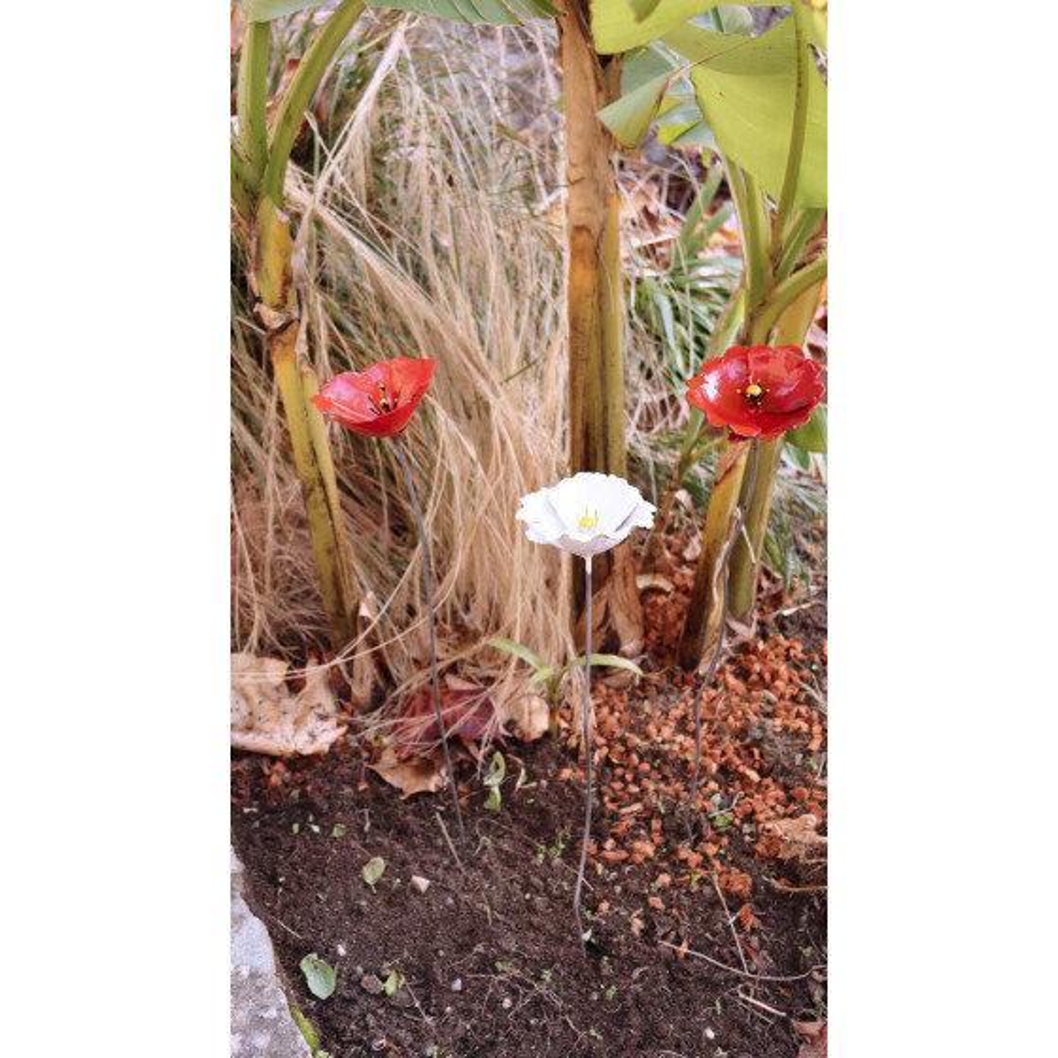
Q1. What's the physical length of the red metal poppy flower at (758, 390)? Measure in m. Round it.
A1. Estimated 0.11 m.

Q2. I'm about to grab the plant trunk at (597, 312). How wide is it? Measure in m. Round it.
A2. About 0.05 m.

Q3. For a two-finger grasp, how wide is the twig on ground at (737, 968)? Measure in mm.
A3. The twig on ground at (737, 968): about 5 mm.

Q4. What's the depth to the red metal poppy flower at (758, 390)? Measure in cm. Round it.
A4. 129 cm, roughly.

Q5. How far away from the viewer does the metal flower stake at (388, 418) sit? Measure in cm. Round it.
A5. It's about 127 cm away.

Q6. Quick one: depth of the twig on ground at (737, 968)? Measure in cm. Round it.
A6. Roughly 135 cm from the viewpoint.

